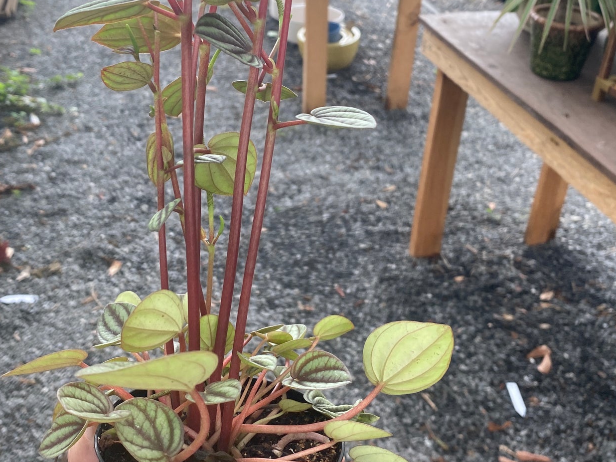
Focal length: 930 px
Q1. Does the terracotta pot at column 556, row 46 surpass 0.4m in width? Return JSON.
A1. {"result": false}

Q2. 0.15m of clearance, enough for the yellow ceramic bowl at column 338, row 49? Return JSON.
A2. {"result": false}

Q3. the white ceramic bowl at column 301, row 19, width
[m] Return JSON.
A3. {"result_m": 0.22}

